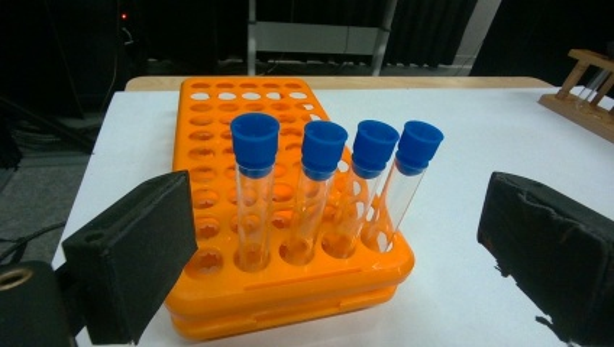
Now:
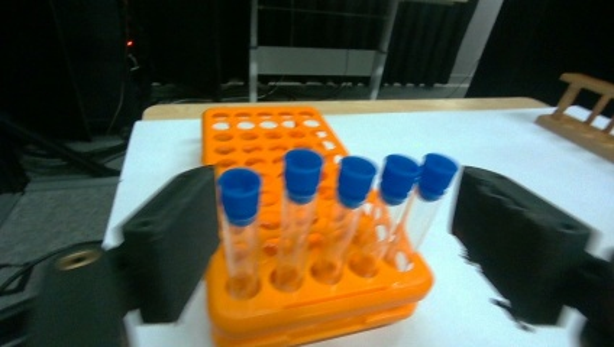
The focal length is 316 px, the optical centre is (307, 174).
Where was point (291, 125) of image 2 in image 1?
[276, 97]
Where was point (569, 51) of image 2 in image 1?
[580, 30]
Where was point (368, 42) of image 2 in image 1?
[371, 19]
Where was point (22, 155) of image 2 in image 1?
[15, 130]
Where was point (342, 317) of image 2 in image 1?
[313, 300]
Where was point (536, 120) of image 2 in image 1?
[539, 100]
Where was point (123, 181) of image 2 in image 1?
[95, 154]
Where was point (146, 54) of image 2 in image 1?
[141, 28]
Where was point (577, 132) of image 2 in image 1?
[581, 112]
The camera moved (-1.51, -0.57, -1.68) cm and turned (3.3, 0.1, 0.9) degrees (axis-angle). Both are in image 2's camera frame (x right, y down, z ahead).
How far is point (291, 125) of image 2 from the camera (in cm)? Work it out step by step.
Same point in image 1: (276, 97)
Lens distortion: small
Corrected for the turn = (276, 97) rotated by (-3.3, -0.1, -0.9) degrees = (275, 117)
Parallax in x = 275 - 291 = -16 px
Pixels from centre = 275 - 307 = -32 px
Depth = (focal length * move right - pixels from centre * move ahead) / parallax = (316 * (-1.51) - (-32) * (-1.68)) / (-16) = (-477.16 - 53.76) / (-16) = -530.92 / (-16) = 33.2 cm
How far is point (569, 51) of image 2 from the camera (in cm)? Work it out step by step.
Same point in image 1: (580, 30)
Lens distortion: small
Corrected for the turn = (580, 30) rotated by (-3.3, -0.1, -0.9) degrees = (570, 48)
Parallax in y = 48 - 51 = -3 px, too small to triangulate
Depth by eye: about 111.4 cm
